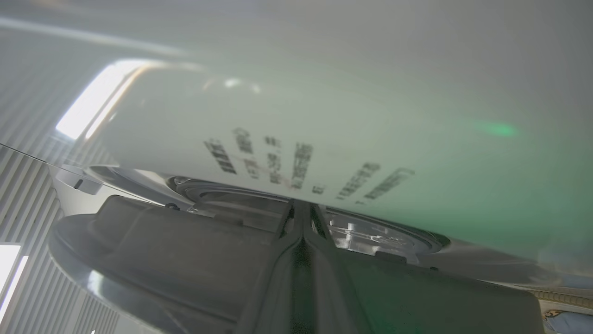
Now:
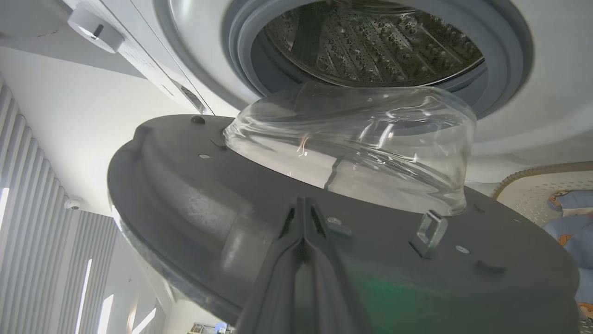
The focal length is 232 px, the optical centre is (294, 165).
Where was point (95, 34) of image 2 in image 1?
[75, 187]
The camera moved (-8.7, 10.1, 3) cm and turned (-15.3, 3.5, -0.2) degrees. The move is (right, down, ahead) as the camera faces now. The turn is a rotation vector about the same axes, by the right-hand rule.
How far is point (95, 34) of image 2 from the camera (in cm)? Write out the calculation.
Same point in image 1: (75, 187)
Lens distortion: too large to triangulate
Depth ≈ 25.5 cm
